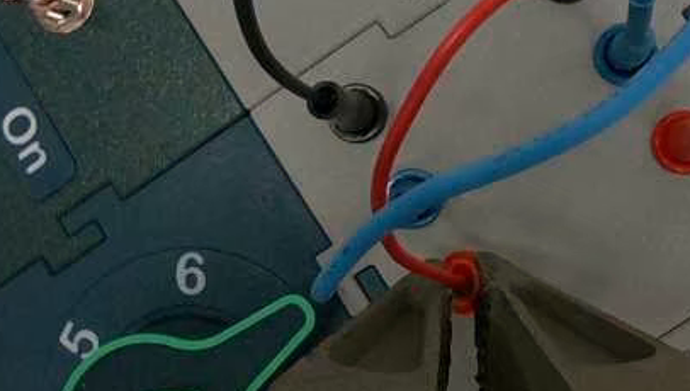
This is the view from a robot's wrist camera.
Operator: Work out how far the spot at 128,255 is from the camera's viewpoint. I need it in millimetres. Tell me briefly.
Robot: 167 mm or so.
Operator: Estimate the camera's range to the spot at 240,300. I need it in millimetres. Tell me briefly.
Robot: Somewhere near 163 mm.
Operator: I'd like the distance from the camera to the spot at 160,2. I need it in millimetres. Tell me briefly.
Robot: 165 mm from the camera.
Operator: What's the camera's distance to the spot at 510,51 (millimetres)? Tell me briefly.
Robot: 148 mm.
